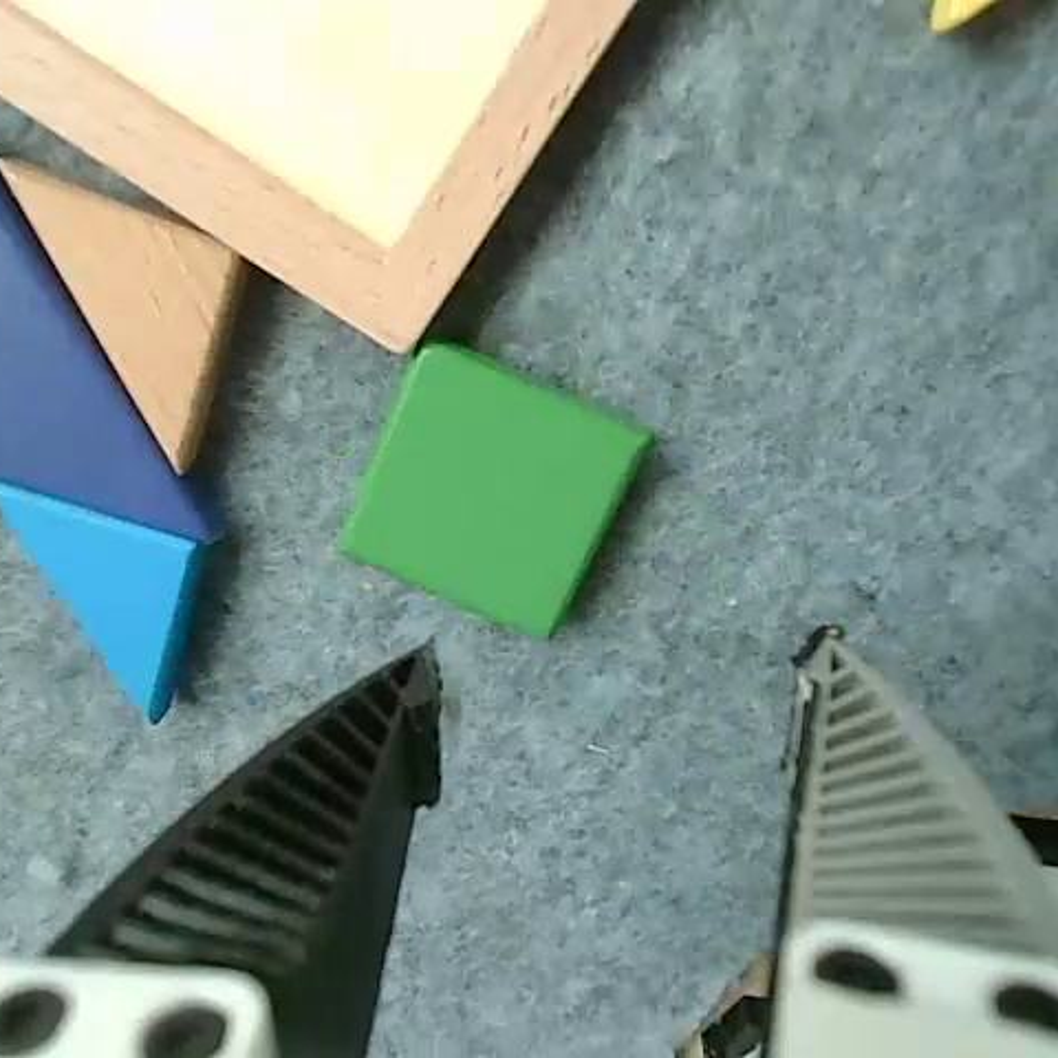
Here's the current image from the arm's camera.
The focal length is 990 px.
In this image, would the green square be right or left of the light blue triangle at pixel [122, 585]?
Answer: right
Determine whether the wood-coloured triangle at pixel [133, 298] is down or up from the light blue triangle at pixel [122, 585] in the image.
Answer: up
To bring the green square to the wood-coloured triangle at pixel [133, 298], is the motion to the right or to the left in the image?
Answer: left
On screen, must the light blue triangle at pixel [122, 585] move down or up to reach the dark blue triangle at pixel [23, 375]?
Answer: up
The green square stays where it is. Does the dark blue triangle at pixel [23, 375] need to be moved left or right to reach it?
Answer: right
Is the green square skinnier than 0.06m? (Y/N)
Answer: Y
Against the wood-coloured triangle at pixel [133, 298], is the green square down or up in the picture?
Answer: down
